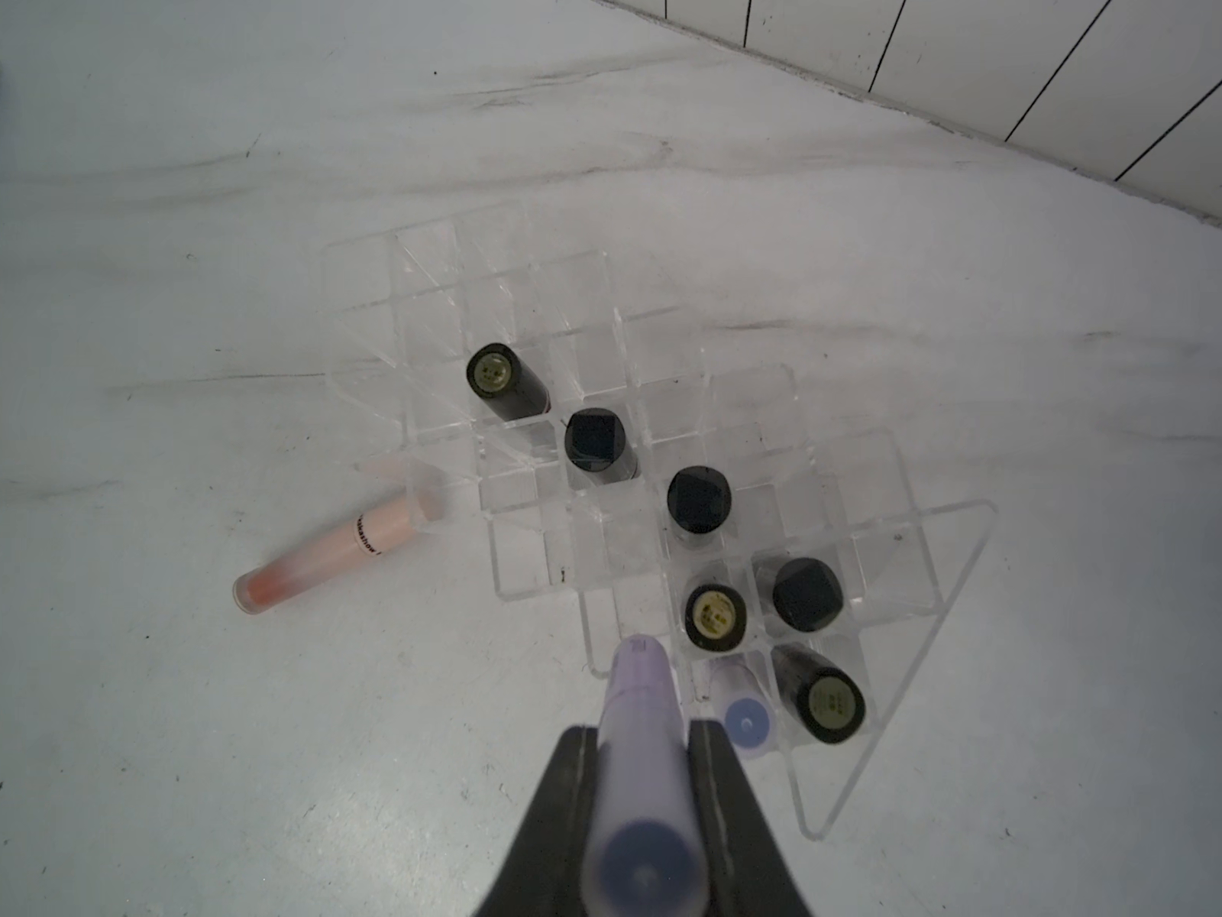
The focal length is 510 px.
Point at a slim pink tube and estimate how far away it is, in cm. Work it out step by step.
Pixel: (379, 529)
Edge pixels: (237, 603), (409, 515)
Size in the image = √((409 - 237)² + (603 - 515)²) = 193 px
Real size ≈ 8.3 cm
Depth = focal length · real size / size in the image = 510 · 8.3 / 193 = 21.9 cm
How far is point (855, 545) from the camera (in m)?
0.225
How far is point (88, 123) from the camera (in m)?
0.317
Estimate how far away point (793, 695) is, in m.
0.148
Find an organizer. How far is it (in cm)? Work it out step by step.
Pixel: (567, 310)
Edge pixels: (329, 247), (911, 679)
Size in the image = √((911 - 329)² + (679 - 247)²) = 725 px
Real size ≈ 35.0 cm
Depth = focal length · real size / size in the image = 510 · 35.0 / 725 = 24.6 cm
